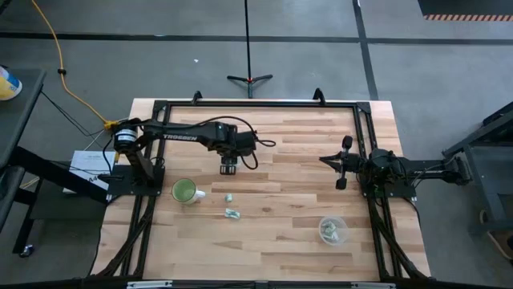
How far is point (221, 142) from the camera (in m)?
0.74
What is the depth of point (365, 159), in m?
0.88
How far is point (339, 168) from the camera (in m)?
0.89
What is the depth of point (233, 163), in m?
0.92
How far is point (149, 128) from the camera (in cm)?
66.9
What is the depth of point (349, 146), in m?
0.89
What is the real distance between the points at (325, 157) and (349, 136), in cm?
10.8
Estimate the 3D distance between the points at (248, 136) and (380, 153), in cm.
41.7
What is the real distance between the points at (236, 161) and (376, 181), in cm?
51.3
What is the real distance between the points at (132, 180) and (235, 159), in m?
0.39
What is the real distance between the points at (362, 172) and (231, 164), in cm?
45.6
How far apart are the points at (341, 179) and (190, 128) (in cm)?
52.1
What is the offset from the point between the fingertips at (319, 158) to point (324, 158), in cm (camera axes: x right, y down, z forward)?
1.4, -0.1, -1.1
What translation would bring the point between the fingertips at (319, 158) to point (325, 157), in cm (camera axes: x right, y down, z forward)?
2.0, -0.4, -1.2
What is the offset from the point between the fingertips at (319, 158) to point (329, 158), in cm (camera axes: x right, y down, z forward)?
3.0, -0.1, -1.7
